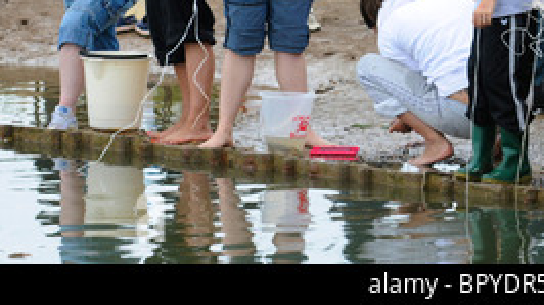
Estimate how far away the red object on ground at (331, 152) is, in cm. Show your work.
Endpoints: (309, 151), (358, 153)
Physical size ~ 24.5 cm
Size in pixels = sqrt((358 - 309)**2 + (153 - 151)**2) = 49 px
Focal length ~ 2930 px
Distance from the camera = focal length * physical size / size in pixels = 2930 * 24.5 / 49 = 1465.0 cm
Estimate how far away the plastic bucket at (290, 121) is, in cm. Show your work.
Endpoints: (287, 91), (287, 150)
Physical size ~ 29.1 cm
Size in pixels = 150 - 91 = 59 px
Distance from the camera = focal length * physical size / size in pixels = 2930 * 29.1 / 59 = 1445.1 cm
